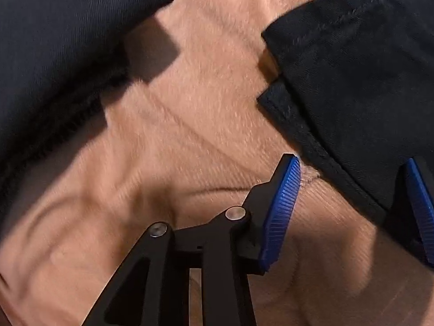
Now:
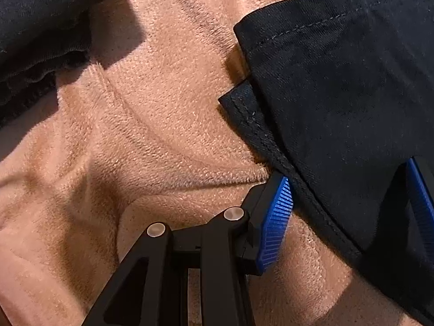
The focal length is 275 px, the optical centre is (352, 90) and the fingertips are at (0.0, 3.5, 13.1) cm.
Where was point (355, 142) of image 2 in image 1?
[384, 124]
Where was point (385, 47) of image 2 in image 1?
[404, 31]
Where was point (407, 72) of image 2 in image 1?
[428, 51]
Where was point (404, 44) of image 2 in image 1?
[422, 25]
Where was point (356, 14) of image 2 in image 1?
[372, 4]
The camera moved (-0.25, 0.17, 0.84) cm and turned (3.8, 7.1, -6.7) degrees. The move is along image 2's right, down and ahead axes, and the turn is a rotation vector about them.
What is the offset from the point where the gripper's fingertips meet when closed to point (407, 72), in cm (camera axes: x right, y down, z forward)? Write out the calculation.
Same point in image 1: (428, 51)
Lens distortion: too large to triangulate
Depth by eye ≈ 14.2 cm
Right of the camera = (x − centre x) × depth / focal length = (407 − 352) × 14.2 / 275 = 2.8 cm
Down from the camera = (y − centre y) × depth / focal length = (72 − 90) × 14.2 / 275 = -0.9 cm
From the fingertips = (right, down, depth) − fingertips = (2.8, -0.9, 14.2) − (0.0, 3.5, 13.1) = (2.8, -4.4, 1.1) cm
Would closing now pinch that exact spot? no
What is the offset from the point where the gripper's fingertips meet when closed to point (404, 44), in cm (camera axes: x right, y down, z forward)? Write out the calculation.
Same point in image 1: (422, 25)
Lens distortion: too large to triangulate
Depth by eye ≈ 14.8 cm
Right of the camera ≈ 2.9 cm
Down from the camera ≈ -2.6 cm
From the fingertips = (right, down, depth) − fingertips = (2.9, -2.6, 14.8) − (0.0, 3.5, 13.1) = (2.9, -6.1, 1.7) cm
Would closing now pinch that exact spot? no
